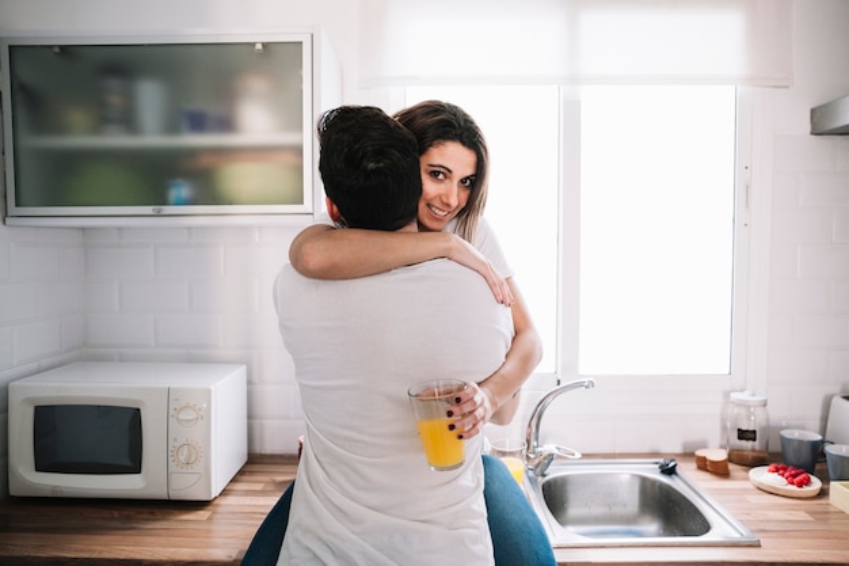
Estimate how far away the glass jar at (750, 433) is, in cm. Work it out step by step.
Edges: (747, 391), (747, 466)
Physical size ≈ 24.0 cm
Size in pixels = 466 − 391 = 75 px
Focal length ≈ 620 px
Distance = focal length × physical size ÷ size in pixels = 620 × 24.0 ÷ 75 = 198.4 cm
